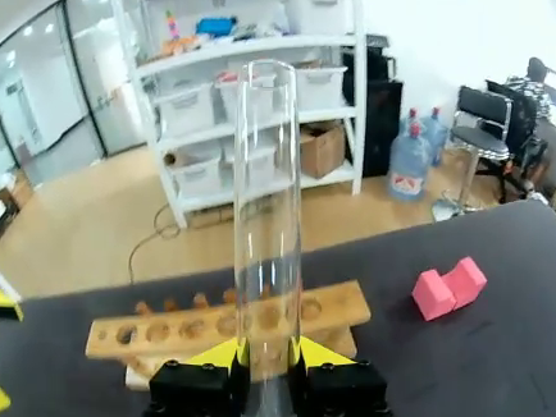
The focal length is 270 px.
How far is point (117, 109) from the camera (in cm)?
257.6
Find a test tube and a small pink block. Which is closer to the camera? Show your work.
Test tube: pixel (265, 145), depth ≈ 9.4 cm
Small pink block: pixel (434, 298), depth ≈ 24.2 cm
Depths: 9.4 < 24.2
Answer: test tube
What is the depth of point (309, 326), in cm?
18.8
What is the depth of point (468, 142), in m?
1.041
